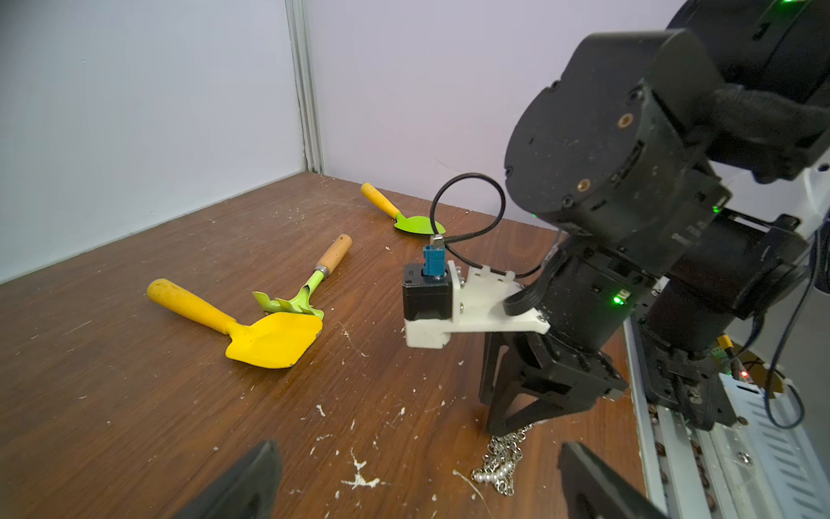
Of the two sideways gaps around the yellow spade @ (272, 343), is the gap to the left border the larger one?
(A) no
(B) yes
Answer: A
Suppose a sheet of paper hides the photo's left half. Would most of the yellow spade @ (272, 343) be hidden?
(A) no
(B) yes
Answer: B
